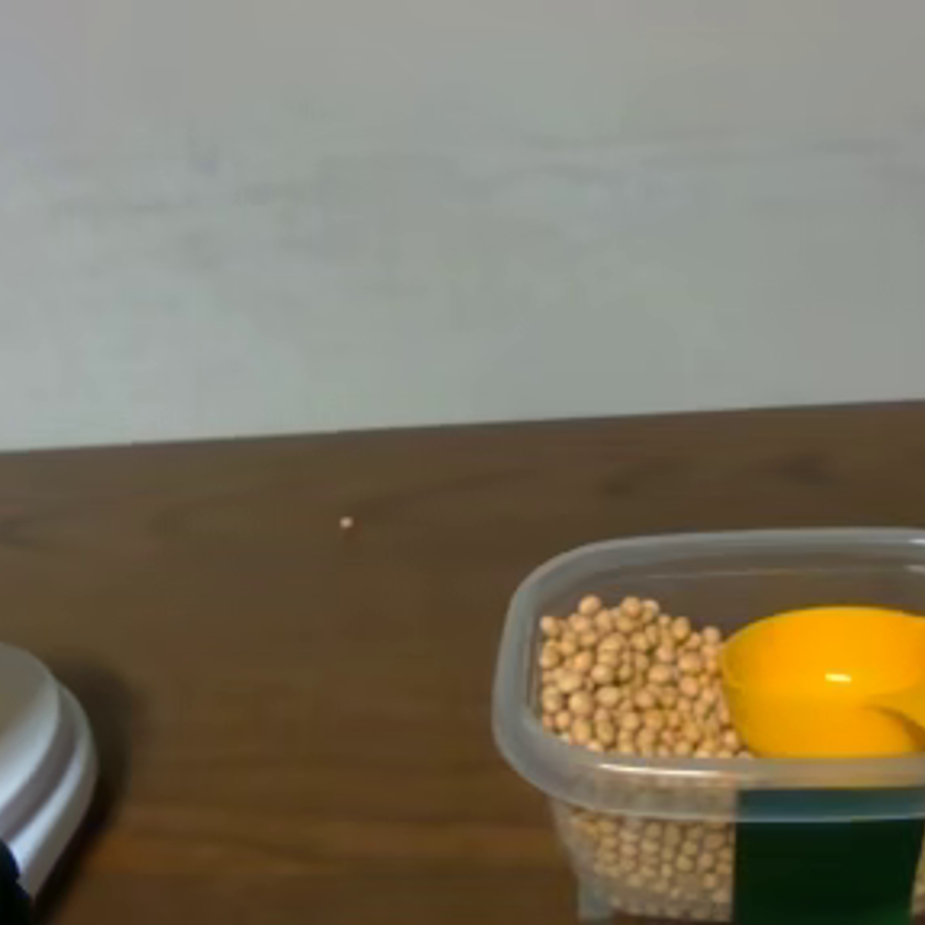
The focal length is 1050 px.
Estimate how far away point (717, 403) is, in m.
0.610
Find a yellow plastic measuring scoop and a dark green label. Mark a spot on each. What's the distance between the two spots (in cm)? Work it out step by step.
Yellow plastic measuring scoop: at (833, 669), depth ≈ 30.6 cm
Dark green label: at (823, 872), depth ≈ 26.4 cm
Offset in the image plane ≈ 5.0 cm
Depth offset = 30.6 − 26.4 = 4.2 cm
Distance = √(offset in the image plane² + depth offset²) = √(5.0² + 4.2²) = 6.5 cm
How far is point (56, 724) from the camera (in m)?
0.347
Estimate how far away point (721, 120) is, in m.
0.532
